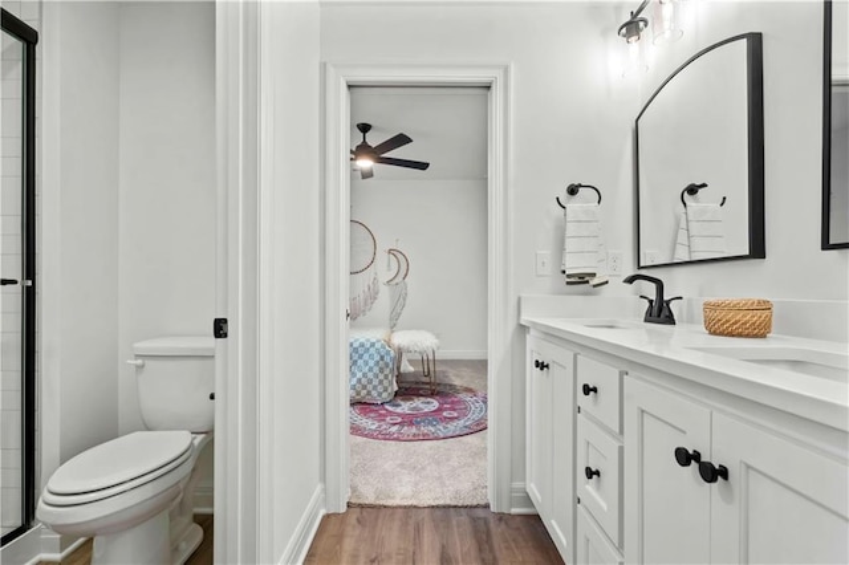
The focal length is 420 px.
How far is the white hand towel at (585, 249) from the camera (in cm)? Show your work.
Opposite edges: (579, 202), (586, 283)
Real span ≈ 37.2 cm
Span in pixels = √((586 − 579)² + (283 − 202)²) = 81 px
Distance from the camera = focal length × real span ÷ span in pixels = 420 × 37.2 ÷ 81 = 192.9 cm
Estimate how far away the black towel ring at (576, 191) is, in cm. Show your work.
Opposite edges: (555, 198), (601, 192)
Real span ≈ 22.4 cm
Span in pixels = √((601 − 555)² + (198 − 192)²) = 46 px
Distance from the camera = focal length × real span ÷ span in pixels = 420 × 22.4 ÷ 46 = 204.5 cm
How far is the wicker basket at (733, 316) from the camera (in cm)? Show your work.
Opposite edges: (702, 318), (772, 318)
Real span ≈ 20.0 cm
Span in pixels = 772 − 702 = 70 px
Distance from the camera = focal length × real span ÷ span in pixels = 420 × 20.0 ÷ 70 = 120.0 cm
